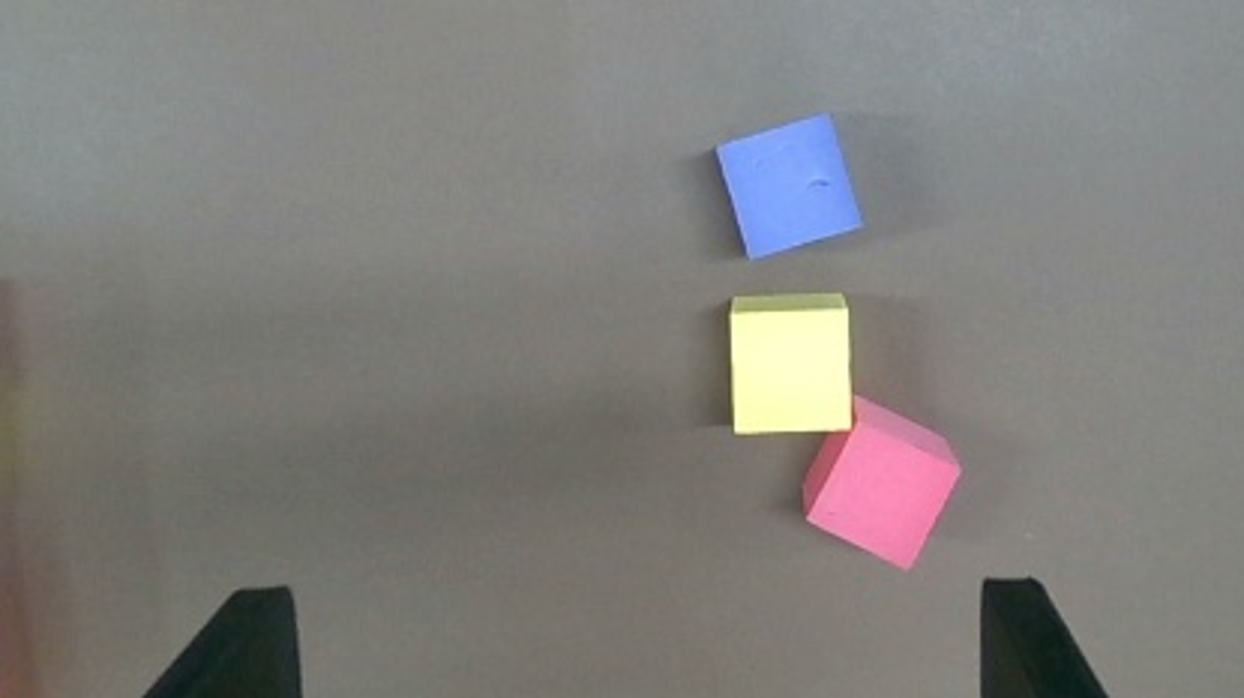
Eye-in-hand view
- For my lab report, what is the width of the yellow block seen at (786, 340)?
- About 2.3 in.
